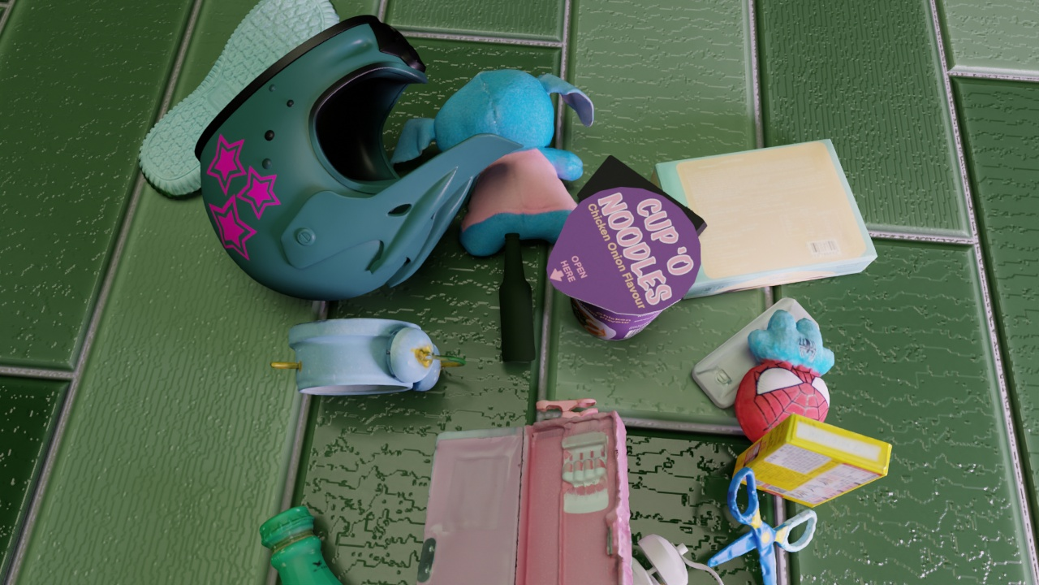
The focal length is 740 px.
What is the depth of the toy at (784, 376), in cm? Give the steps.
Edge pixels: (777, 310), (777, 425)
True size ≈ 10.5 cm
Size in pixels = 425 - 310 = 115 px
Depth = focal length * true size / size in pixels = 740 * 10.5 / 115 = 67.6 cm
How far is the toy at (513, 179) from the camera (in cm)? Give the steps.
Edge pixels: (391, 162), (582, 162)
True size ≈ 19.6 cm
Size in pixels = 582 - 391 = 191 px
Depth = focal length * true size / size in pixels = 740 * 19.6 / 191 = 75.9 cm
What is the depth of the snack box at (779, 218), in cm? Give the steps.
Edge pixels: (691, 286), (876, 257)
True size ≈ 19.2 cm
Size in pixels = sqrt((876 - 691)^2 + (286 - 257)^2) = 187 px
Depth = focal length * true size / size in pixels = 740 * 19.2 / 187 = 76.0 cm
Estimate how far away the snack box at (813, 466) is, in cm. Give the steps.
Edge pixels: (760, 437), (884, 476)
True size ≈ 10.6 cm
Size in pixels = sqrt((884 - 760)^2 + (476 - 437)^2) = 130 px
Depth = focal length * true size / size in pixels = 740 * 10.6 / 130 = 60.3 cm
